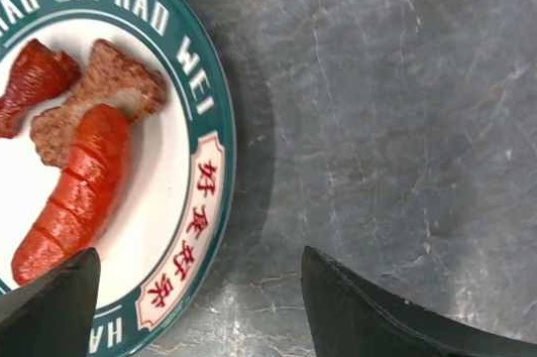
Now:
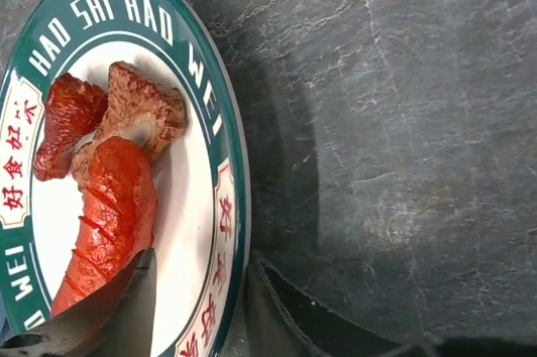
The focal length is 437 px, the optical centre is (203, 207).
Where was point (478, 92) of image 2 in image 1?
[382, 104]
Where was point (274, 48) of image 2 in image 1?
[240, 52]
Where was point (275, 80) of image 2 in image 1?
[239, 76]
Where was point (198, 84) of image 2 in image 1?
[186, 70]
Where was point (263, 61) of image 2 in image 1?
[231, 60]
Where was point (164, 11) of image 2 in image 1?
[161, 6]
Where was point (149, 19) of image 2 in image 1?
[140, 9]
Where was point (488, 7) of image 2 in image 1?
[390, 53]
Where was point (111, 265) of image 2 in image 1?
[91, 216]
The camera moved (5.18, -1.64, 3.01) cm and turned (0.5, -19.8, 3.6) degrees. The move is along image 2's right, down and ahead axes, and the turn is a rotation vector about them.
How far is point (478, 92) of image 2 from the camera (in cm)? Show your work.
In image 1: (382, 104)
Lens distortion: small
Without the rotation = (382, 104) rotated by (-0.5, 19.8, -3.6) degrees = (587, 64)
Disparity in x = 587 − 478 = 109 px
Pixels from centre = 587 − 203 = 384 px
Depth = (focal length × move right − pixels from centre × move ahead) ÷ disparity = (437 × 5.18 − 384 × 3.01) ÷ 109 = (2263.66 − 1155.84) ÷ 109 = 1107.82 ÷ 109 = 10.2 cm
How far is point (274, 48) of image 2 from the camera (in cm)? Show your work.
In image 1: (240, 52)
Lens distortion: small
Without the rotation = (240, 52) rotated by (-0.5, 19.8, -3.6) degrees = (392, 35)
Disparity in x = 392 − 274 = 118 px
Pixels from centre = 392 − 203 = 189 px
Depth = (focal length × move right − pixels from centre × move ahead) ÷ disparity = (437 × 5.18 − 189 × 3.01) ÷ 118 = (2263.66 − 568.89) ÷ 118 = 1694.77 ÷ 118 = 14.4 cm
